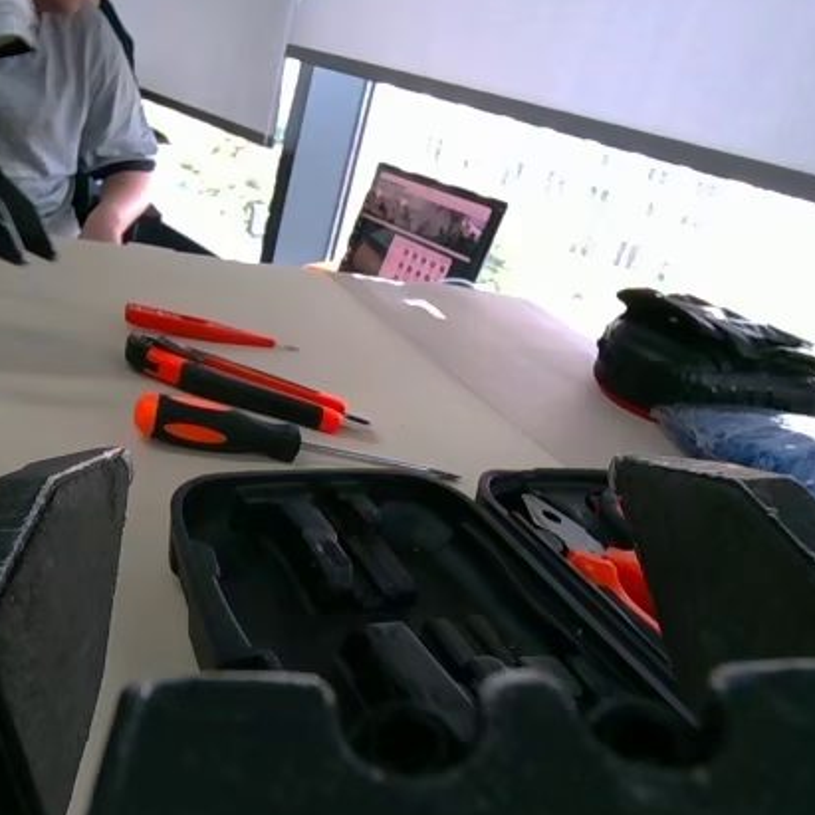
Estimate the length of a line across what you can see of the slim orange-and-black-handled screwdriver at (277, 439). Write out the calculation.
True size ~ 19.3 cm
Endpoints: (135, 411), (458, 476)
Size in the image = sqrt((458 - 135)**2 + (476 - 411)**2) = 329 px
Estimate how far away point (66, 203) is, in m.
1.173
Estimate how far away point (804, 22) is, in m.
0.767
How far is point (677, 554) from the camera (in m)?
0.087
